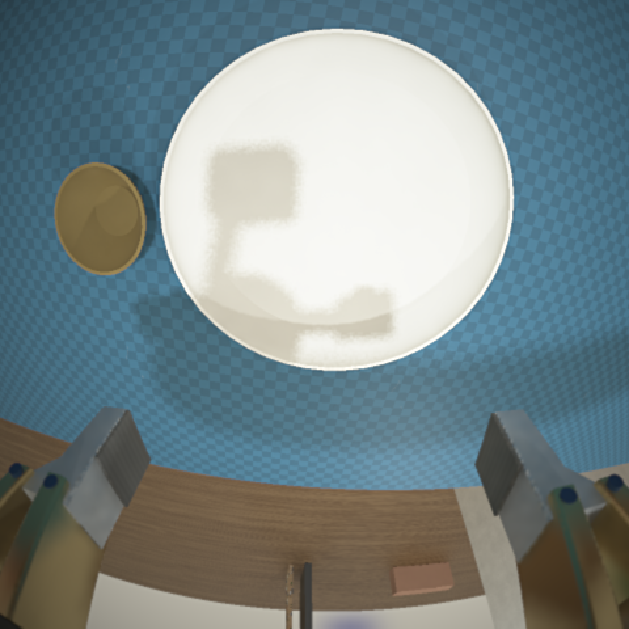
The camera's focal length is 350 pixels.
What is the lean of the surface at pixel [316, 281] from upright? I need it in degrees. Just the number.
90
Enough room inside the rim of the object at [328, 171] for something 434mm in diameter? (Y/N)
N
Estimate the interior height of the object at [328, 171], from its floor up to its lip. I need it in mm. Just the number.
20
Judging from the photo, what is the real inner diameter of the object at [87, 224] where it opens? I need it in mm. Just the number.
77
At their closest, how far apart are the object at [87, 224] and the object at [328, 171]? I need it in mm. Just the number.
11
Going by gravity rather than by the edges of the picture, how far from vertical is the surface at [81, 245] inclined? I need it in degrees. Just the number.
31
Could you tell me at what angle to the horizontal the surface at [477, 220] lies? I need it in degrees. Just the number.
22
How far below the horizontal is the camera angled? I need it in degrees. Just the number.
61
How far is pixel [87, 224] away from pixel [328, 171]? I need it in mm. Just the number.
191
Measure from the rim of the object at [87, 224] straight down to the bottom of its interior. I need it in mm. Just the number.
29
